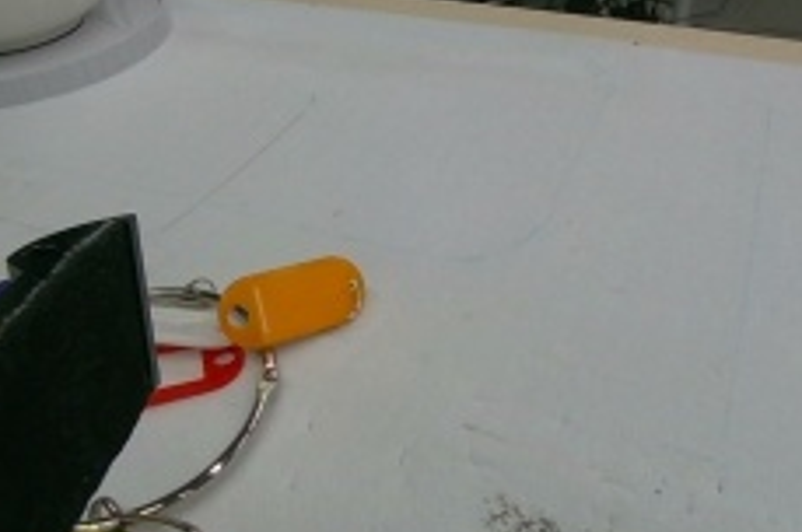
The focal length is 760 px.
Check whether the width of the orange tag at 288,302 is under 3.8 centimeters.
yes
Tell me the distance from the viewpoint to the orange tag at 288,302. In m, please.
0.227
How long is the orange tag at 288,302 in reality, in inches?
1.7
